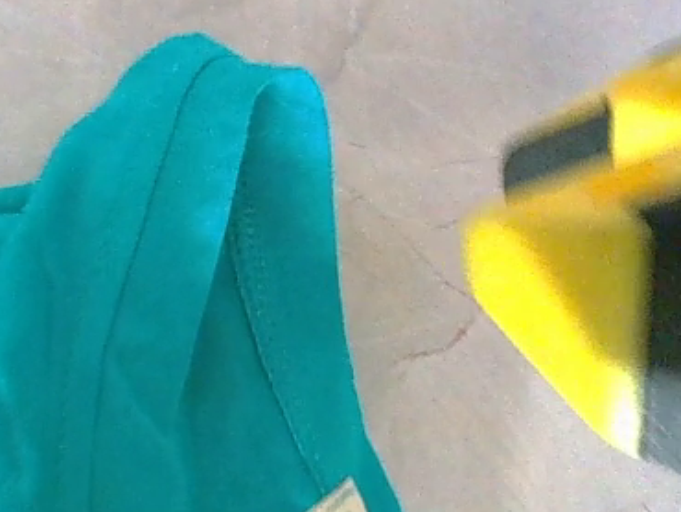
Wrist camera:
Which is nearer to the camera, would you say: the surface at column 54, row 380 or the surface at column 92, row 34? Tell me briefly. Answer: I'd say the surface at column 54, row 380.
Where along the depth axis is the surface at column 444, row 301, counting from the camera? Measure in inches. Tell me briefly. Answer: Looks like 8.3 inches.
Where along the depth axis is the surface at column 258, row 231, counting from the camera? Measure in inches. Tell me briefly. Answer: Looks like 6.0 inches.
